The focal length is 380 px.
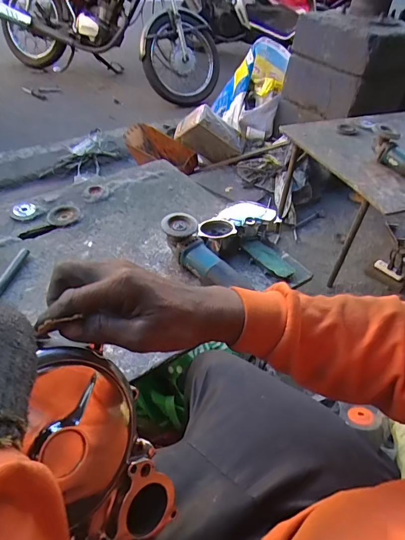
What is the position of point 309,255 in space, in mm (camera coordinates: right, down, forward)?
(468, -62, 1650)

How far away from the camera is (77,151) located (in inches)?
97.31

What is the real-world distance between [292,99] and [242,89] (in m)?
0.378

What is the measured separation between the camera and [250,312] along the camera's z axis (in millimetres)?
329

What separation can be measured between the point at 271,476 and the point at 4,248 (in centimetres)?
82.8

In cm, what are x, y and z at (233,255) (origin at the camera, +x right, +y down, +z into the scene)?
(7.7, -3.6, 93.3)

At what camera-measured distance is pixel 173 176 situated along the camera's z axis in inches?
49.11

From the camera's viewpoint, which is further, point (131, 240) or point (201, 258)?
point (131, 240)

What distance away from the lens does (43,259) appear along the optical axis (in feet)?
2.991

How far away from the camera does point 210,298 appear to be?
1.075ft

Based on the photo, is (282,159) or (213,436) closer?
(213,436)

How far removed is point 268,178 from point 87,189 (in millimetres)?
1094

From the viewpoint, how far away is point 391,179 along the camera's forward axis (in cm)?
132.6

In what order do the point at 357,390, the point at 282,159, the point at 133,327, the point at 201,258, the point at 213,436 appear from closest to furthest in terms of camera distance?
1. the point at 133,327
2. the point at 357,390
3. the point at 213,436
4. the point at 201,258
5. the point at 282,159

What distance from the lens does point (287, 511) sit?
0.419 meters

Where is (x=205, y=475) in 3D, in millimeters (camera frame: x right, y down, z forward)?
(3, 245, 450)

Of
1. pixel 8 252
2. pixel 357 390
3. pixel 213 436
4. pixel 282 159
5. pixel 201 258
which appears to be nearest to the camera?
pixel 357 390

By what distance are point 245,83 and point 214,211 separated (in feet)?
5.985

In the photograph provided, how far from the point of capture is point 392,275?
1631mm

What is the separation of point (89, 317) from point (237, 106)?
7.676ft

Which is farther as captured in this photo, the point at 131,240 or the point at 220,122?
the point at 220,122

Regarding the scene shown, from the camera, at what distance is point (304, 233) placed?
1776mm

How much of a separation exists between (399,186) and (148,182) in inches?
33.72
